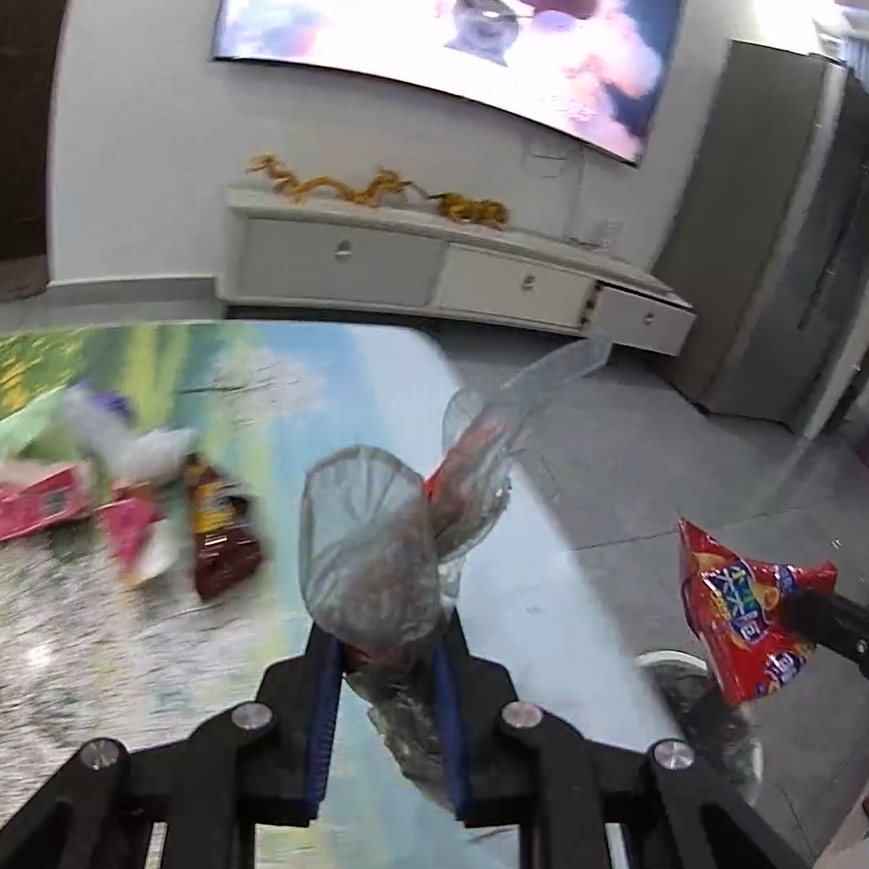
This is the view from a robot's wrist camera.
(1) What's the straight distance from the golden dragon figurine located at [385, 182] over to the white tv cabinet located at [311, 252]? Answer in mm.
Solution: Straight line: 352 millimetres.
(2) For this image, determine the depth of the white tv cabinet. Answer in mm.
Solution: I'd say 1268 millimetres.
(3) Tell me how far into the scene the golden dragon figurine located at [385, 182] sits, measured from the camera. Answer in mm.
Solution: The golden dragon figurine located at [385, 182] sits about 1332 millimetres away.
